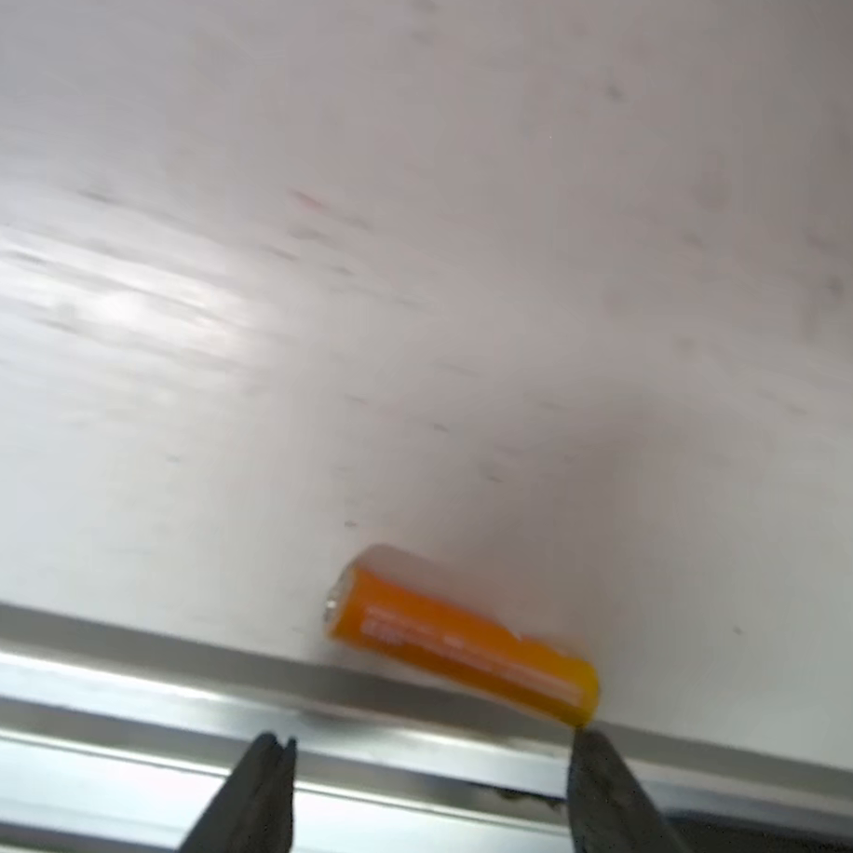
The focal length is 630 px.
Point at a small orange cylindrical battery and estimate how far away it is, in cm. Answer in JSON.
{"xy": [387, 618], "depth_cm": 9.3}
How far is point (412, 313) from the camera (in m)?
0.080
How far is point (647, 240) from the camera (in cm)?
7.7
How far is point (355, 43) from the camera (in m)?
0.068
